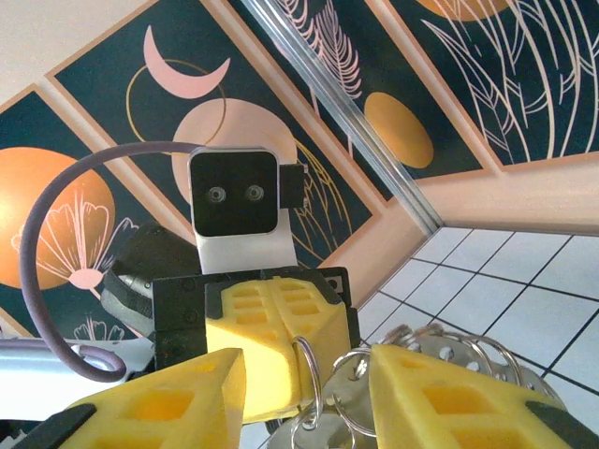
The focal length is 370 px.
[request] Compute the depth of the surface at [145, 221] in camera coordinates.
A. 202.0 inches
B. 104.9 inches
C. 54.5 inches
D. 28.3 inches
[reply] D
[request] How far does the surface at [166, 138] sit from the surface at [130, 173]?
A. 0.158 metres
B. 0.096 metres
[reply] B
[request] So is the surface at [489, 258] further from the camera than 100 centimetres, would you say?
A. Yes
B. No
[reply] B
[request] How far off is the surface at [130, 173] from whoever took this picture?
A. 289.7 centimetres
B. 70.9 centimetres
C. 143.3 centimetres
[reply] B
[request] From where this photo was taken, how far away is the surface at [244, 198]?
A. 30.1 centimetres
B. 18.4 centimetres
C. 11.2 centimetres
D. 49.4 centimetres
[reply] B
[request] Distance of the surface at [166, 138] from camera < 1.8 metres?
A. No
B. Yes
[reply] B
